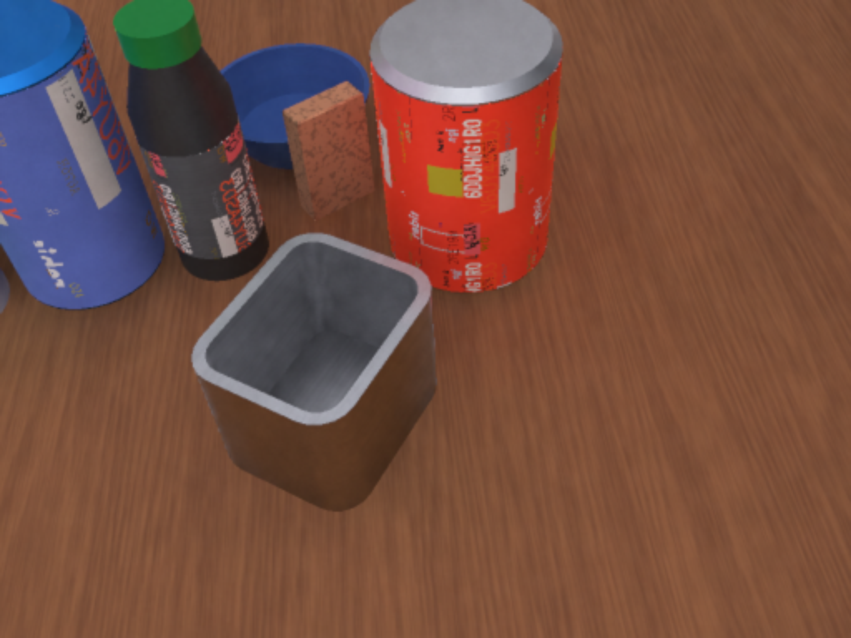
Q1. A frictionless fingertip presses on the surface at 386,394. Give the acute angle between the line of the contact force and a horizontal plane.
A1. ~0 deg.

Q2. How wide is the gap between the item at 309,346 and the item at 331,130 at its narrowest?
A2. ~7 centimeters.

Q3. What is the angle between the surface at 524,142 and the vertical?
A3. ~0 deg.

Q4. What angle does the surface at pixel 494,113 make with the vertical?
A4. ~0 deg.

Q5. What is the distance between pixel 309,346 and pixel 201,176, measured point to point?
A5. ~8 centimeters.

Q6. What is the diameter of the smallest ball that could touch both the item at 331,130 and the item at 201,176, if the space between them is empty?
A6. ~2 centimeters.

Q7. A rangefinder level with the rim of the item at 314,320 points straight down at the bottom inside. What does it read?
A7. ~5 centimeters.

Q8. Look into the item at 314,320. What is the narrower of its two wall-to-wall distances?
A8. ~6 centimeters.

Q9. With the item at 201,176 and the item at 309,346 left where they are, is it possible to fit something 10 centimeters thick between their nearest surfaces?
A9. Nope.

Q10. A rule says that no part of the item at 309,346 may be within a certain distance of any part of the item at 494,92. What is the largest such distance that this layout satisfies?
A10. ~4 centimeters.

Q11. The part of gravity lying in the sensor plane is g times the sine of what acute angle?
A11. ~40 deg.

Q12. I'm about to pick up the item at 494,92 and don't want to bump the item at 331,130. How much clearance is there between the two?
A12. ~2 centimeters.

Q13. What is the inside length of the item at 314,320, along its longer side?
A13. ~7 centimeters.

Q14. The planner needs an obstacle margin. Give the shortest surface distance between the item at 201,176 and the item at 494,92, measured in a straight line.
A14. ~6 centimeters.

